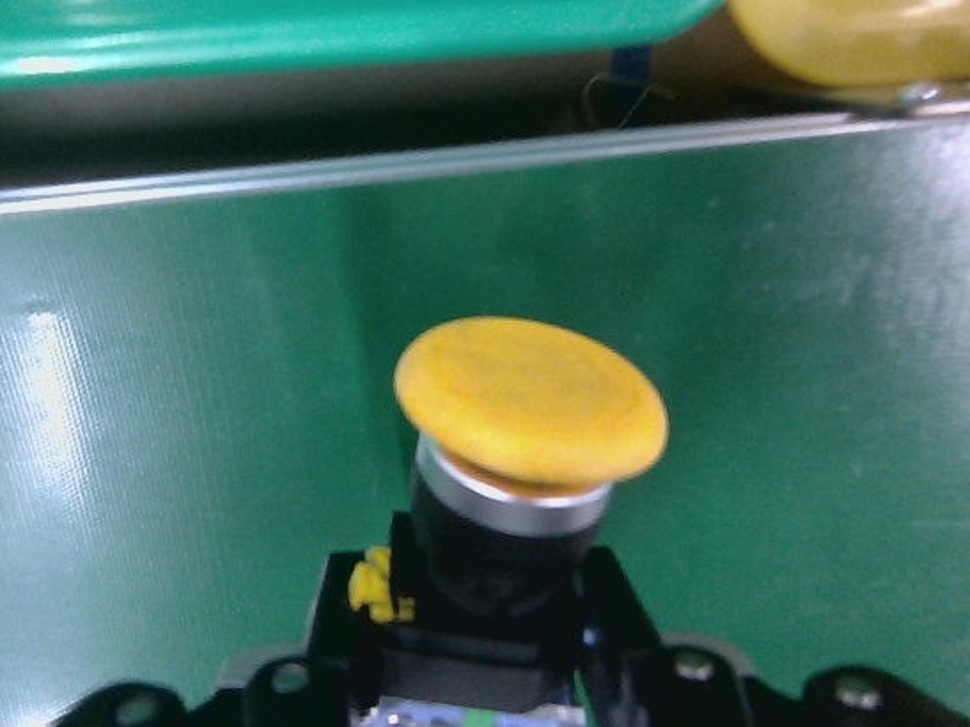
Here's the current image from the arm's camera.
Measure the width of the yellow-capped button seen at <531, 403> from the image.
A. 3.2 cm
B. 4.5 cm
B.

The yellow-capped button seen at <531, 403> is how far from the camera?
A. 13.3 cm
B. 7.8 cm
A.

